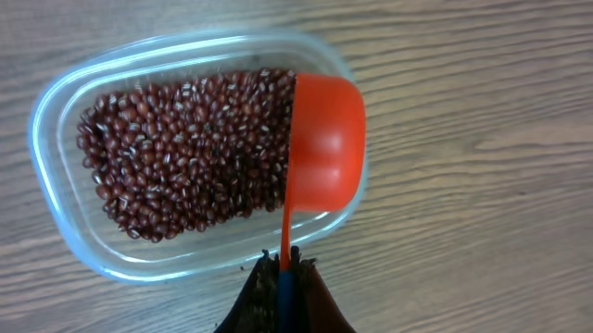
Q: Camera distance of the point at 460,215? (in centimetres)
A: 28.2
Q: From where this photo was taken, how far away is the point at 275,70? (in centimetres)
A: 18.8
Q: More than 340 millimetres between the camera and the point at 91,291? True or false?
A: false
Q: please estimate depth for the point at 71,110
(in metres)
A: 0.198
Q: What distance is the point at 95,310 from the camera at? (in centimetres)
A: 22.3
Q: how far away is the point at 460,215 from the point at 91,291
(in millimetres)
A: 318
